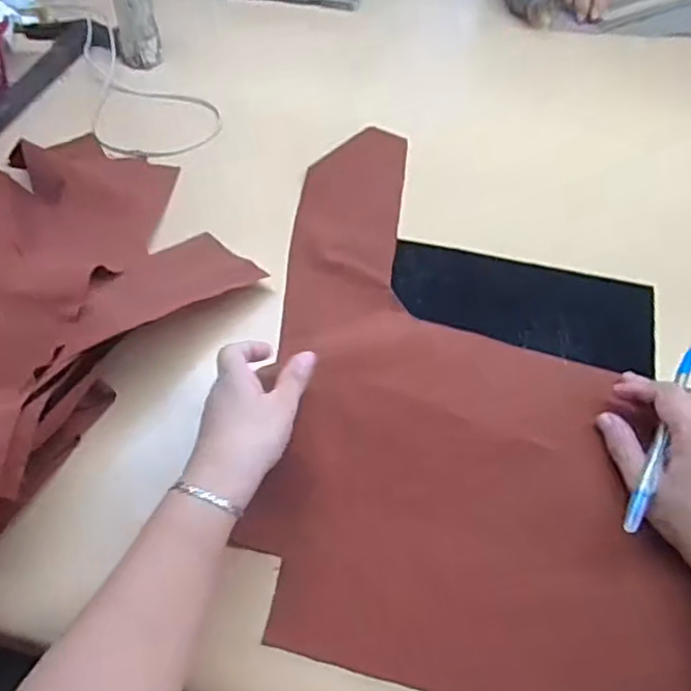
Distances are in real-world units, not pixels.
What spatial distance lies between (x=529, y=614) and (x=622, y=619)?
0.185 ft

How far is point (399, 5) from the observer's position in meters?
0.81

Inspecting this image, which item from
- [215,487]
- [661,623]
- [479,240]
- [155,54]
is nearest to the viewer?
[215,487]

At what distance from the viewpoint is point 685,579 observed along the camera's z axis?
0.44 m

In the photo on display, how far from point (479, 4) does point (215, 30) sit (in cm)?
31.5

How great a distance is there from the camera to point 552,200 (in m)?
0.89

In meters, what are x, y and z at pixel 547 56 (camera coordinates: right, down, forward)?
(0.231, -0.334, 0.820)

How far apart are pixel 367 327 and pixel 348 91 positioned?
42.1cm

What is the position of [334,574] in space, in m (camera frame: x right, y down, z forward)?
(-0.008, 0.159, 0.437)

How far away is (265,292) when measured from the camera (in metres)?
0.56

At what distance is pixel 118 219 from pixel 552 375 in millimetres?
401

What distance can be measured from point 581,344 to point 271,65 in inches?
21.04

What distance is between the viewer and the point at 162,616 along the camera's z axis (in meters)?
0.33

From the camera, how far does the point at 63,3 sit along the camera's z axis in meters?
0.78

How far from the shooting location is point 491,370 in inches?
20.68

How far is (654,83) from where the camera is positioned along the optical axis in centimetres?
82.3

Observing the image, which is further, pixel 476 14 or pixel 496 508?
pixel 476 14

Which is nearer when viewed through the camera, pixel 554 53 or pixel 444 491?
pixel 444 491

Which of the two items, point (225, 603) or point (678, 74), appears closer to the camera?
point (225, 603)

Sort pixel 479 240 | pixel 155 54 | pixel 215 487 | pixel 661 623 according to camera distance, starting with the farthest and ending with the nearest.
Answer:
pixel 479 240, pixel 155 54, pixel 661 623, pixel 215 487

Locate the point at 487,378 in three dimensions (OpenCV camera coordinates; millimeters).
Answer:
(109, 27, 523)

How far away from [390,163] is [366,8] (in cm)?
27.3

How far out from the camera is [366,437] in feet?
1.57
